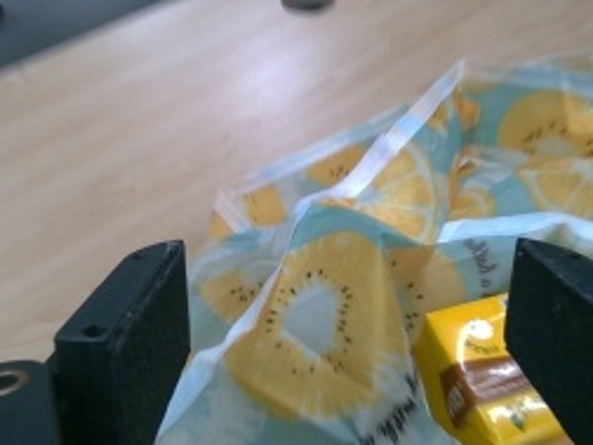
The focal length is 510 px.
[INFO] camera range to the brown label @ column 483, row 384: 5.1 in
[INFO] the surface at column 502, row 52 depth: 16.0 in
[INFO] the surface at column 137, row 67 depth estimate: 16.2 in
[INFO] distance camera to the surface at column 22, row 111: 15.0 in
